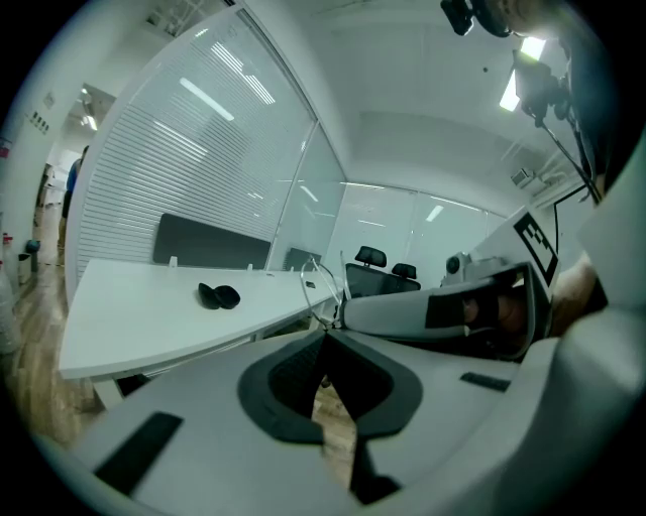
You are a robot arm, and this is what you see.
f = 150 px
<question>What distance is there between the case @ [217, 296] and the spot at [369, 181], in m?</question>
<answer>2.408 m</answer>
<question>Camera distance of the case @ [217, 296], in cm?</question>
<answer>45.4 cm</answer>
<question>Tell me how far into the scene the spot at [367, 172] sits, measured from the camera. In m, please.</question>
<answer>2.172 m</answer>
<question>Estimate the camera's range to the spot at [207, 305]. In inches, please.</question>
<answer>16.0 in</answer>
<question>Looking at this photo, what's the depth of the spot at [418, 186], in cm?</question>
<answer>190.4 cm</answer>
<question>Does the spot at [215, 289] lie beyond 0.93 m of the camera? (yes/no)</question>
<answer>no</answer>
